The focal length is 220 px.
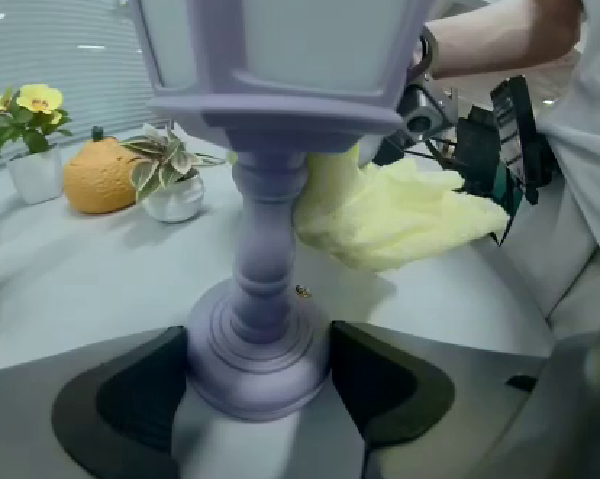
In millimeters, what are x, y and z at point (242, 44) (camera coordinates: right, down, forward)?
(-8, -32, 27)

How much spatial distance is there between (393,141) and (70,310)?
10.35 inches

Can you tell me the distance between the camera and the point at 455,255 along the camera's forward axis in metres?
0.212

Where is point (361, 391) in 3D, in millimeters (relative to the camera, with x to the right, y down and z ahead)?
(24, 56, 73)

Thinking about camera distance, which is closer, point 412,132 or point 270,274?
point 270,274

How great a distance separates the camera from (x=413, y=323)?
13.8 cm

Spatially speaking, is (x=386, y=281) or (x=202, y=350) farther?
(x=386, y=281)

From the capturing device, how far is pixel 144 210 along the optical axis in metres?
0.197

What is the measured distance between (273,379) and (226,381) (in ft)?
0.060

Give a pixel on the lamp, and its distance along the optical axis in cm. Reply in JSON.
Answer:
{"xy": [258, 35], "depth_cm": 2.7}

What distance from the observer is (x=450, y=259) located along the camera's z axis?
20.4cm

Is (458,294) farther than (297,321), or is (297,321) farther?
(458,294)

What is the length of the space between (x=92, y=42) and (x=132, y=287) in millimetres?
888

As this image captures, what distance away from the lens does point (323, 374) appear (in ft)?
0.364

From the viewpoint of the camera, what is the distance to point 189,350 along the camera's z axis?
98 millimetres

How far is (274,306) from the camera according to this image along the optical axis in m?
0.073

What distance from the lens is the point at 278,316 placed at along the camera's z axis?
3.64 inches
